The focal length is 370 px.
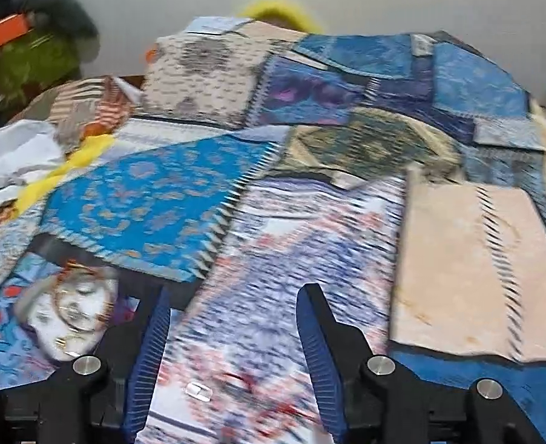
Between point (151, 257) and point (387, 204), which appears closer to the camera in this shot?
point (387, 204)

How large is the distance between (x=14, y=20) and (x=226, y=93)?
121.7cm

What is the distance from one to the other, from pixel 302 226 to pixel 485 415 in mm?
277

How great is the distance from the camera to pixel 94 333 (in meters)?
0.251

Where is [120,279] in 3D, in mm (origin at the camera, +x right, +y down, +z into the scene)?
(-125, 49, 288)

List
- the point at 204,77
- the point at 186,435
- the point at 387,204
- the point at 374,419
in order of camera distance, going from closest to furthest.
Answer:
the point at 374,419, the point at 186,435, the point at 387,204, the point at 204,77

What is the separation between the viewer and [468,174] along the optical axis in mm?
439

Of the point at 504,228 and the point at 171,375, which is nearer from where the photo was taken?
the point at 171,375

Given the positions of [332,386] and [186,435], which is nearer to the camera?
[332,386]

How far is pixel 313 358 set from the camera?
0.100 metres

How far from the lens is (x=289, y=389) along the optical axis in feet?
0.681

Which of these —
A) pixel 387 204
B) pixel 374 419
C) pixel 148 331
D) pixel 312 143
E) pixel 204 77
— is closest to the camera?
pixel 374 419

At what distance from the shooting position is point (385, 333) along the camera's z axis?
9.19 inches

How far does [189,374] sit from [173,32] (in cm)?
160.5

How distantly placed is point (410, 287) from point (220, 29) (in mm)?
655

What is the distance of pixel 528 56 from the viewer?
1.188 meters

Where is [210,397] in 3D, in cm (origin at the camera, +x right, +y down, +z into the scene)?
(-3.5, 10.6, 20.6)

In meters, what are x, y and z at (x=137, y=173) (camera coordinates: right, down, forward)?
(-0.158, -0.056, 0.414)

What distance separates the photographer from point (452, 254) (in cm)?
29.7

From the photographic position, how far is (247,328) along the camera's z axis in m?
0.237

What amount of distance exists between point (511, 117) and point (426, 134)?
23.7cm

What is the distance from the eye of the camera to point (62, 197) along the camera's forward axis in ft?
1.244

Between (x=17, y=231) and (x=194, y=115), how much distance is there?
35.6 centimetres
